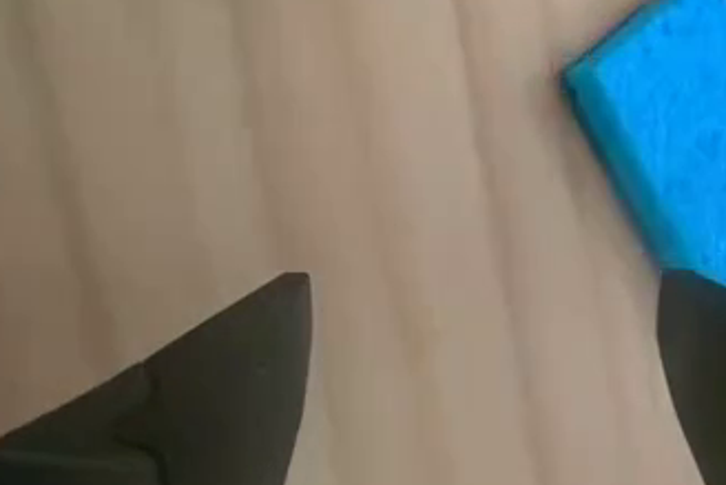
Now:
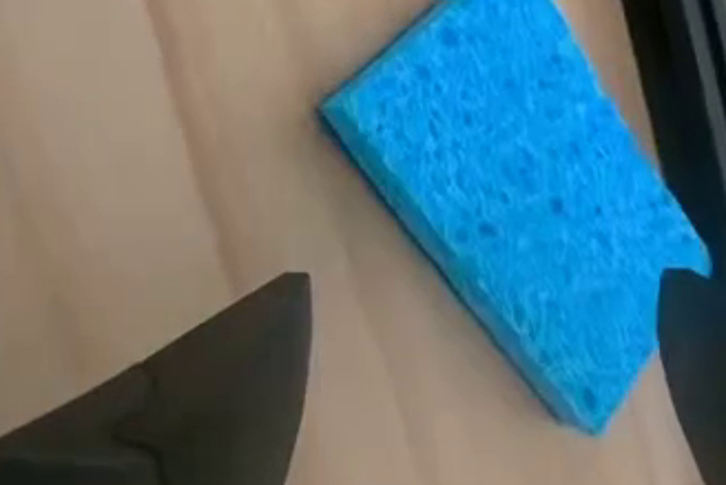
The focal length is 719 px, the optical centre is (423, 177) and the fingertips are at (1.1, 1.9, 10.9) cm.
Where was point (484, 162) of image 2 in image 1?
[686, 132]
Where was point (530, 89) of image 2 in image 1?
[721, 79]
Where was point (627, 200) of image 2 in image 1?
out of view
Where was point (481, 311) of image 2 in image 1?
[668, 253]
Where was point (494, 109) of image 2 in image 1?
[695, 91]
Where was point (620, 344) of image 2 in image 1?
out of view
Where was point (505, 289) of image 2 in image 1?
[695, 236]
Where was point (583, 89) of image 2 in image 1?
out of view
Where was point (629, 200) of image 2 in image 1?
out of view
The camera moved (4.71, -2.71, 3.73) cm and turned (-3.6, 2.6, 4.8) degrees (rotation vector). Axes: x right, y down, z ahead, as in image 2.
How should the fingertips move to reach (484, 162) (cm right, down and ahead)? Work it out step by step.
Same point in image 1: (686, 132)
Lens distortion: small
With the camera's turn undone = (686, 132) rotated by (3.6, -2.6, -4.8) degrees = (645, 67)
Parallax in x = 645 - 484 = 161 px
Pixels from centre = 645 - 423 = 222 px
Depth = (focal length · move right - pixels from centre · move ahead) / parallax = (719 · 4.71 - 222 · 3.73) / 161 = (3386.49 - 828.06) / 161 = 2558.43 / 161 = 15.9 cm
Right of the camera = (x - centre x) · depth / focal length = (484 - 423) · 15.9 / 719 = 1.3 cm
Down from the camera = (y - centre y) · depth / focal length = (162 - 177) · 15.9 / 719 = -0.3 cm
From the fingertips = (right, down, depth) - fingertips = (1.3, -0.3, 15.9) - (1.1, 1.9, 10.9) = (0.2, -2.2, 5.0) cm
Between the fingers? no
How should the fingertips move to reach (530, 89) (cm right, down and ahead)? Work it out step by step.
Same point in image 1: (721, 79)
Lens distortion: small
With the camera's turn undone = (721, 79) rotated by (3.6, -2.6, -4.8) degrees = (676, 11)
Parallax in x = 676 - 530 = 146 px
Pixels from centre = 676 - 423 = 253 px
Depth = (focal length · move right - pixels from centre · move ahead) / parallax = (719 · 4.71 - 253 · 3.73) / 146 = (3386.49 - 943.69) / 146 = 2442.8 / 146 = 16.7 cm
Right of the camera = (x - centre x) · depth / focal length = (530 - 423) · 16.7 / 719 = 2.5 cm
Down from the camera = (y - centre y) · depth / focal length = (89 - 177) · 16.7 / 719 = -2.0 cm
From the fingertips = (right, down, depth) - fingertips = (2.5, -2.0, 16.7) - (1.1, 1.9, 10.9) = (1.4, -3.9, 5.8) cm
Between the fingers? no
